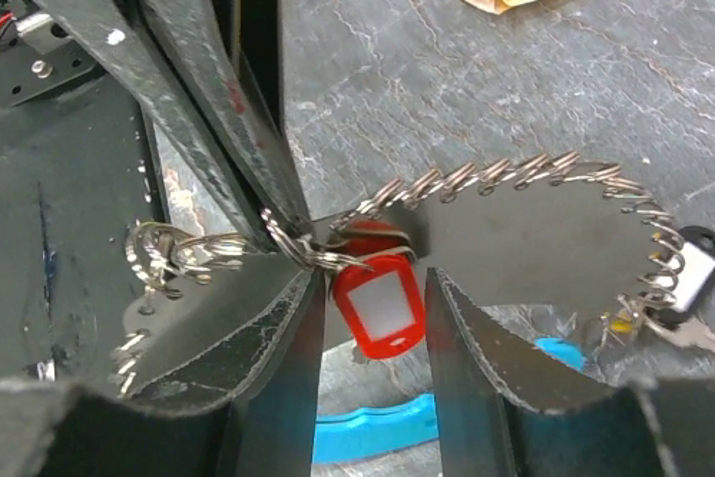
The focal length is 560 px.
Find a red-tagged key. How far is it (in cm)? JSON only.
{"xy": [380, 302], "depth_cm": 14.6}
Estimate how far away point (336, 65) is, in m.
0.30
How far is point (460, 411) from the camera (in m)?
0.09
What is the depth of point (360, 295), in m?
0.14
